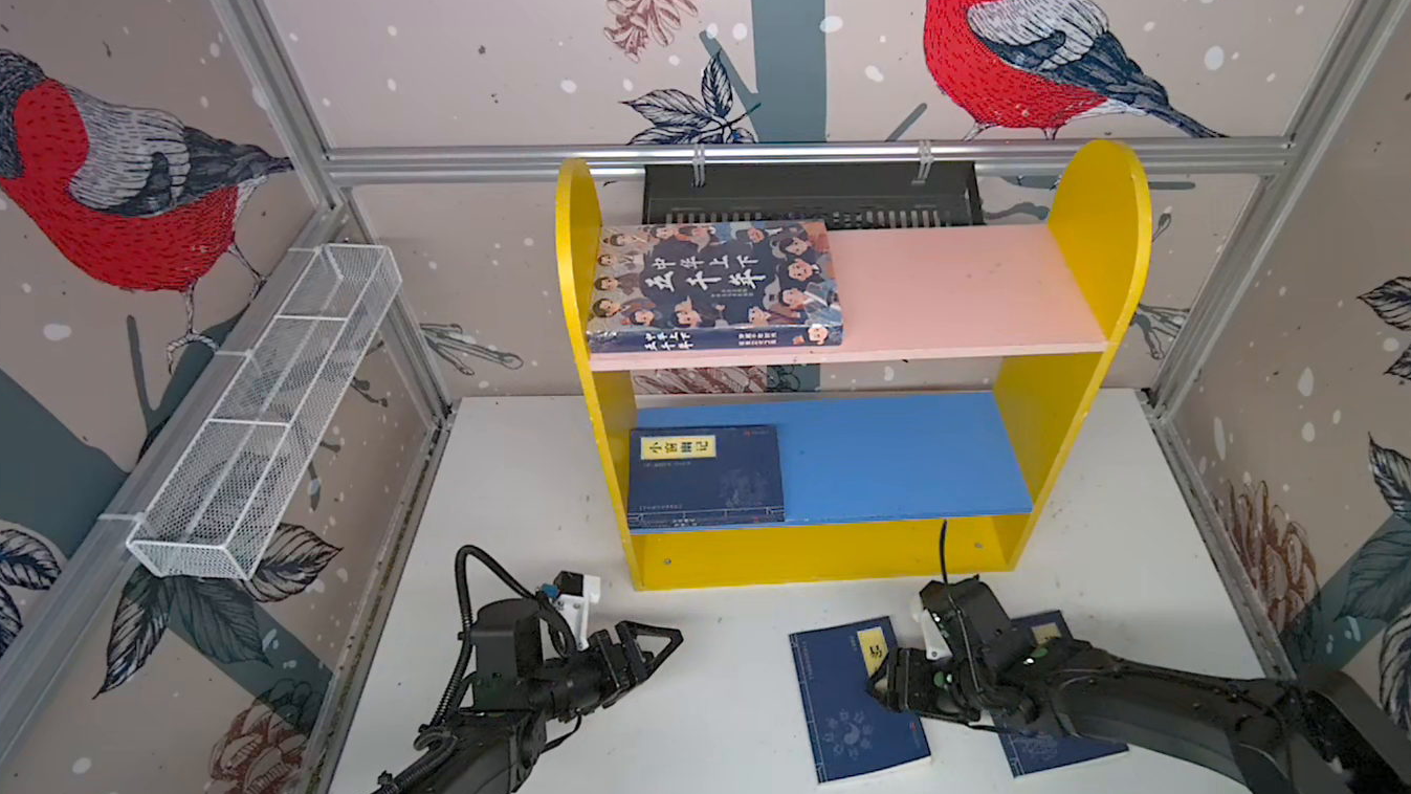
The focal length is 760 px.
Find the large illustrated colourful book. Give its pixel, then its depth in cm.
(661, 285), 73.1 cm
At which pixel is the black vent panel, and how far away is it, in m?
(947, 194), 0.929 m
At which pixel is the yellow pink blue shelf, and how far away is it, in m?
(877, 486), 0.923 m
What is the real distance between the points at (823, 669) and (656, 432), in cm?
35.9
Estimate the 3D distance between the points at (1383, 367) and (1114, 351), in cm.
33.6
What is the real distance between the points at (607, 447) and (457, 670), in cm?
25.6
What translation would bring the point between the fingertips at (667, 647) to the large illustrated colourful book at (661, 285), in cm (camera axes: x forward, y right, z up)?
-13.4, 1.0, 38.0
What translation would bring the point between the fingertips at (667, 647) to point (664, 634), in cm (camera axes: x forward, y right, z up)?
-3.8, 0.1, 2.4
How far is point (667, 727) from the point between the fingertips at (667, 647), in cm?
10.0
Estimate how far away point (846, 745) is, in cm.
86.4
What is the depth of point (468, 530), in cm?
107.5
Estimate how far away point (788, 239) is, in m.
0.781
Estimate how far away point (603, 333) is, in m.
0.685
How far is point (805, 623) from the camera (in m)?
0.968
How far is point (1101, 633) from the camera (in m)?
0.976
